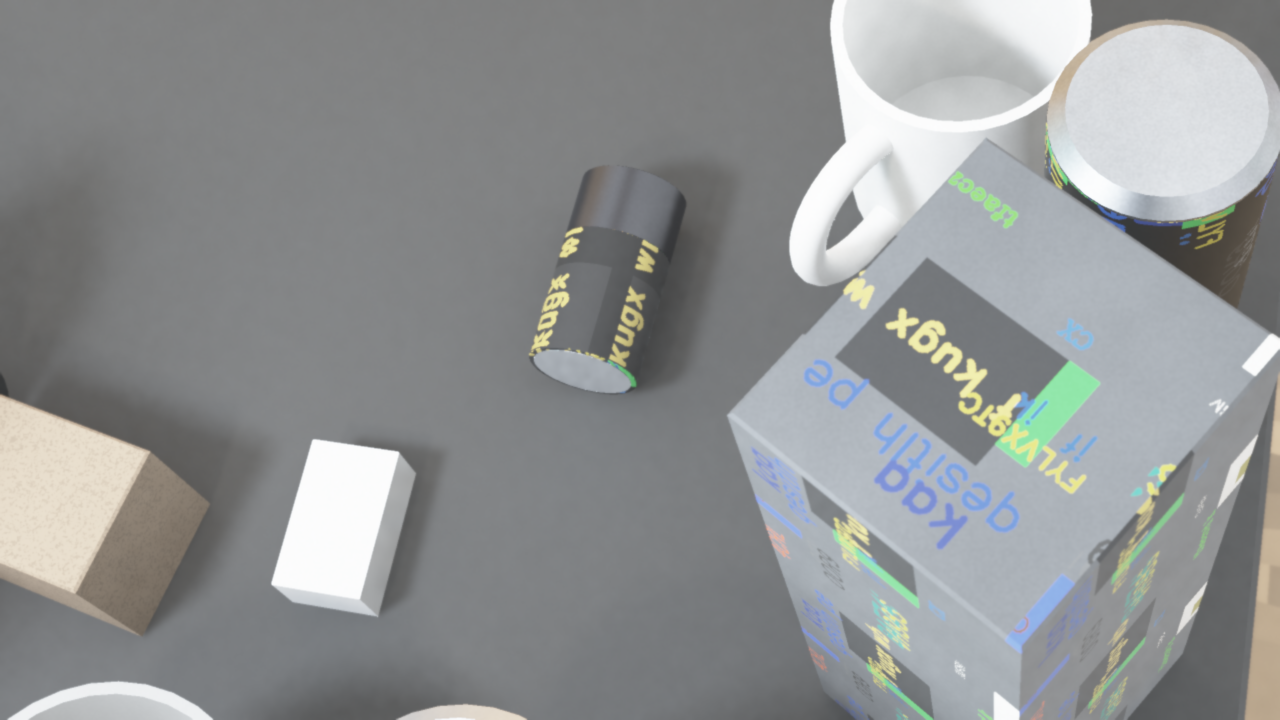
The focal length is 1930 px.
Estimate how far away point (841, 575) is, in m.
0.382
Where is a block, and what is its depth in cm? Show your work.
Pixel: (344, 527)
Opposite edges: (323, 606), (365, 447)
Size in pixels = sqrt((365 - 323)^2 + (606 - 447)^2) = 164 px
Physical size ≈ 4.8 cm
Depth = focal length * physical size / size in pixels = 1930 * 4.8 / 164 = 56.5 cm
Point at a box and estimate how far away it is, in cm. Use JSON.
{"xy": [1005, 459], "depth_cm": 33.1}
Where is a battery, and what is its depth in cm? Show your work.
Pixel: (608, 280)
Opposite edges: (577, 388), (642, 170)
Size in pixels = sqrt((642 - 577)^2 + (388 - 170)^2) = 227 px
Physical size ≈ 6.8 cm
Depth = focal length * physical size / size in pixels = 1930 * 6.8 / 227 = 57.8 cm
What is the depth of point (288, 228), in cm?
62.5
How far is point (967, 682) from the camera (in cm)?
37.2
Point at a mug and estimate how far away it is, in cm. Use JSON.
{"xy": [933, 82], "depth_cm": 60.1}
